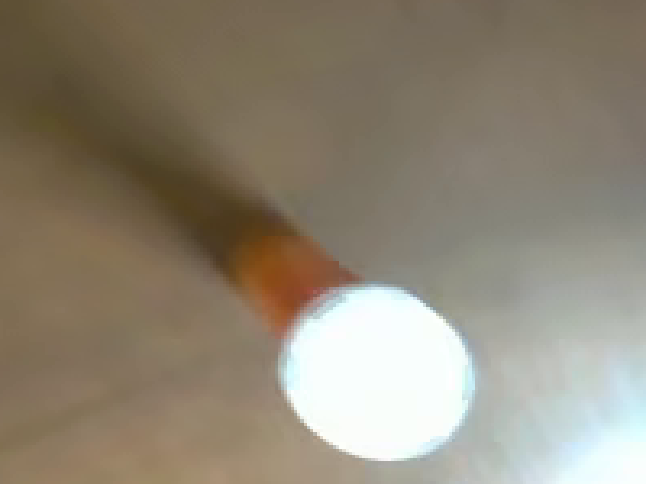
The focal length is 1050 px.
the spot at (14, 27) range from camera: 33.0 cm
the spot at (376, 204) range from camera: 36.0 cm
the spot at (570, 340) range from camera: 37.9 cm
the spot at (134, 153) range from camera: 34.2 cm
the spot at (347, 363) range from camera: 22.3 cm
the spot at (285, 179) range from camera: 35.3 cm
